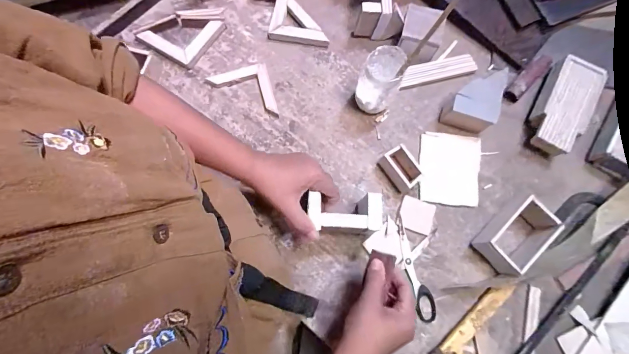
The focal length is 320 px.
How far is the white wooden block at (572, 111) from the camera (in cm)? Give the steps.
Opposite edges: (586, 60), (545, 152)
Physical size ≈ 16.4 cm
Size in the image = sqrt((586 - 545)^2 + (152 - 60)^2) = 101 px
Depth = focal length * physical size / size in the image = 320 * 16.4 / 101 = 52.0 cm
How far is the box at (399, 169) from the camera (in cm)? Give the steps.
Opposite edges: (387, 151), (414, 185)
Physical size ≈ 6.7 cm
Size in the image = sqrt((414 - 387)^2 + (185 - 151)^2) = 43 px
Depth = focal length * physical size / size in the image = 320 * 6.7 / 43 = 49.9 cm
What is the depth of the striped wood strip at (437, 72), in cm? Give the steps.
Opposite edges: (400, 83), (477, 65)
Physical size ≈ 13.6 cm
Size in the image = sqrt((477 - 400)^2 + (83 - 65)^2) = 79 px
Depth = focal length * physical size / size in the image = 320 * 13.6 / 79 = 55.1 cm
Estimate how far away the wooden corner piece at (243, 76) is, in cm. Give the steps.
Opposite edges: (204, 79), (278, 114)
Physical size ≈ 13.7 cm
Size in the image = sqrt((278 - 204)^2 + (114 - 79)^2) = 82 px
Depth = focal length * physical size / size in the image = 320 * 13.7 / 82 = 53.5 cm
